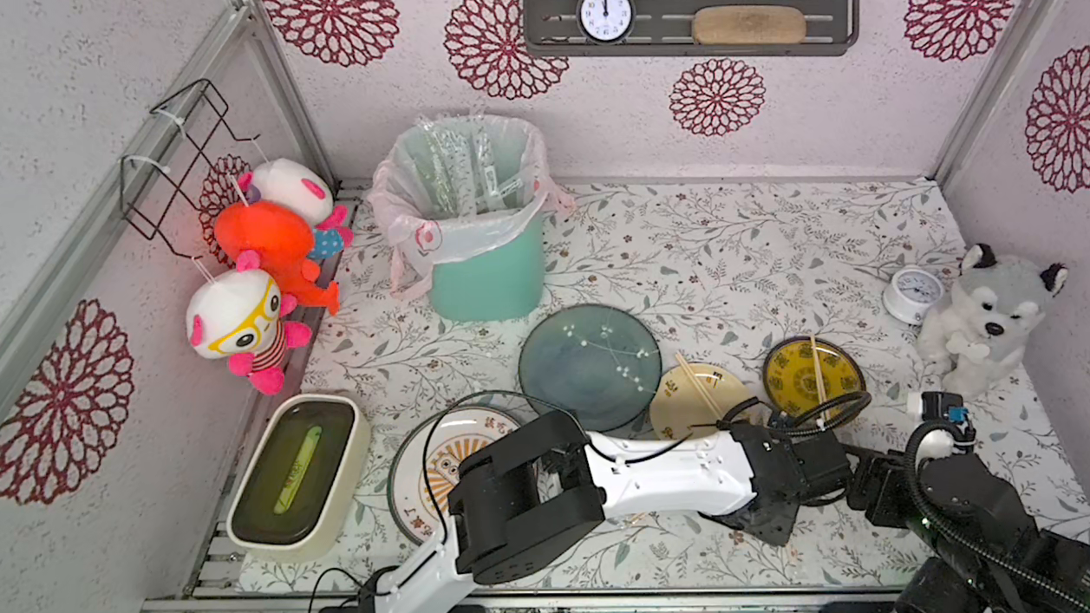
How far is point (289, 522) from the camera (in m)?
0.786
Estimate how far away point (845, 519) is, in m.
0.845
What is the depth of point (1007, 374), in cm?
96.8
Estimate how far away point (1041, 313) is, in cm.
84.0
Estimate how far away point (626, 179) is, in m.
1.273
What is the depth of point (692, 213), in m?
1.191
